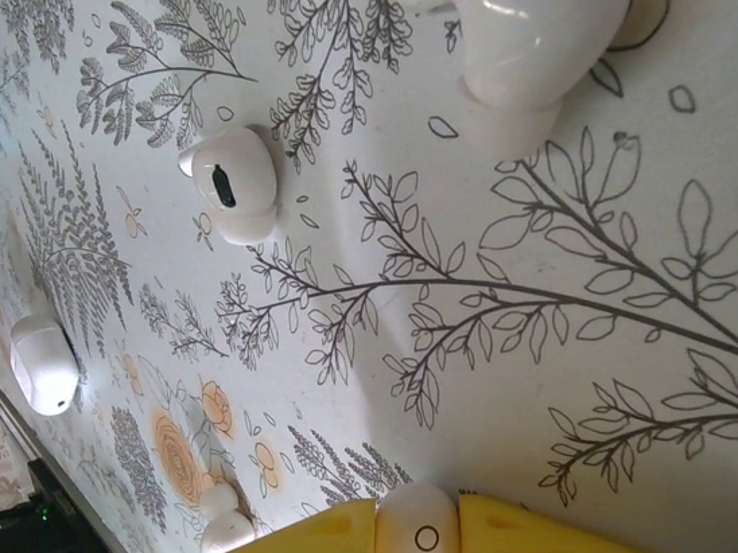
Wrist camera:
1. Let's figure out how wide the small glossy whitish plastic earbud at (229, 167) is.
~1.5 centimeters
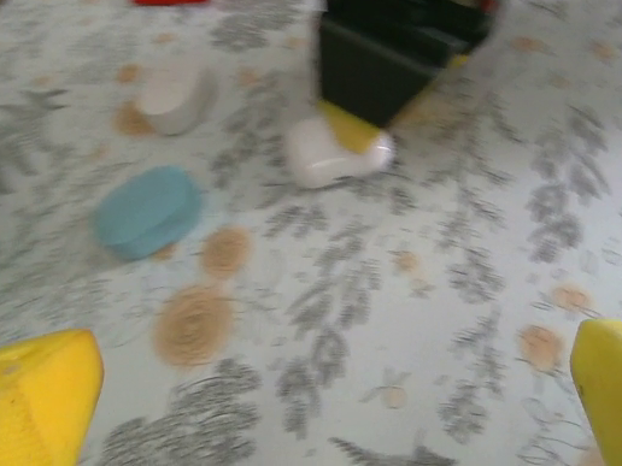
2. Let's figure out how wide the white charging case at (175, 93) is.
~4.8 centimeters
